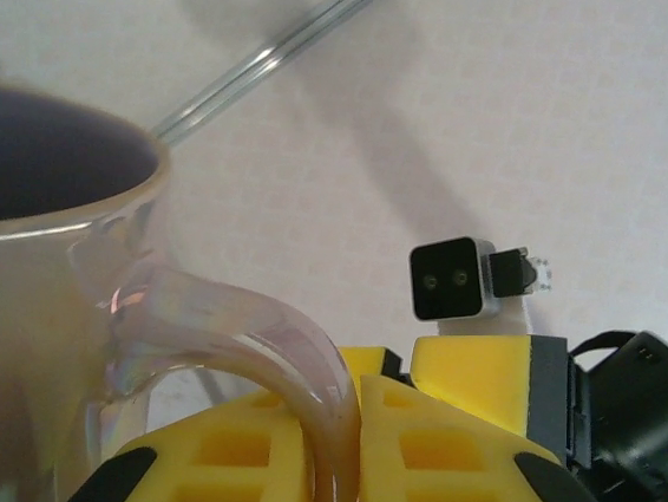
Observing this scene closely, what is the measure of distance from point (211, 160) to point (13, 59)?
12.54 inches

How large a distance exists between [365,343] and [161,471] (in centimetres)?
67.5

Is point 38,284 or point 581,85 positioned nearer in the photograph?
point 38,284

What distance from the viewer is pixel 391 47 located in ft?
2.47

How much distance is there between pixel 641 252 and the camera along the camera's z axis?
2.116 feet

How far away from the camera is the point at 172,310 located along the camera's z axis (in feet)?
0.23

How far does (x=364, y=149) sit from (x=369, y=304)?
248mm

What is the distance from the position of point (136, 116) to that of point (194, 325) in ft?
2.59

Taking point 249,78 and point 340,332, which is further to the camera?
point 249,78

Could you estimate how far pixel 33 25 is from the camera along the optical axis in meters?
0.53

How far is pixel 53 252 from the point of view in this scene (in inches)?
2.39

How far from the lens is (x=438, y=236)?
0.71 metres

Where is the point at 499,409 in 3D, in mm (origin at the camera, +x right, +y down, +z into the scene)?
(51, 49, 141)

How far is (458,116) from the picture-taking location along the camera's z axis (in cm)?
71.9

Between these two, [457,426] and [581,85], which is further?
[581,85]

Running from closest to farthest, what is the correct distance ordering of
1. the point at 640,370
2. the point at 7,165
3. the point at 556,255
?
1. the point at 7,165
2. the point at 640,370
3. the point at 556,255

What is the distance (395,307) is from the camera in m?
0.71

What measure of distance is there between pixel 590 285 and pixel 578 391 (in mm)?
533

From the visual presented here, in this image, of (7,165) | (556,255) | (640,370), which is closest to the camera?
(7,165)

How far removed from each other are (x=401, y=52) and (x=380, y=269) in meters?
0.35

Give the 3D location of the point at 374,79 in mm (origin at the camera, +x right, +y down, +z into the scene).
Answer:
(66, -279, 756)

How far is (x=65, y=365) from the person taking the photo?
6.9 centimetres

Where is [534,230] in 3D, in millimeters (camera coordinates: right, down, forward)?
(294, -29, 680)
